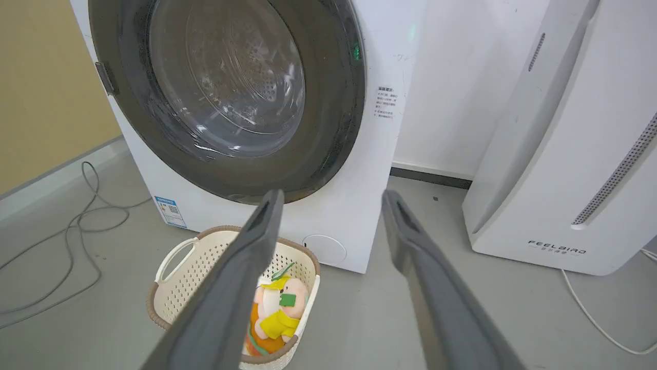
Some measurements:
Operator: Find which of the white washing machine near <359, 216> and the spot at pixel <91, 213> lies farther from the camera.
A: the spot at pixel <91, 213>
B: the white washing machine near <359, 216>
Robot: A
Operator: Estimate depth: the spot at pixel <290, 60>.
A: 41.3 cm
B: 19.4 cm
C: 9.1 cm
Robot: A
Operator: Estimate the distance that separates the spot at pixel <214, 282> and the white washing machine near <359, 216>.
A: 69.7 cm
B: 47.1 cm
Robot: B
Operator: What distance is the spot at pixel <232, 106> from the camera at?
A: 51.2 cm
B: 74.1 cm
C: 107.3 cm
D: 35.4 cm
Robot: A
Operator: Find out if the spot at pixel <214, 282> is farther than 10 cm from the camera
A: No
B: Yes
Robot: A
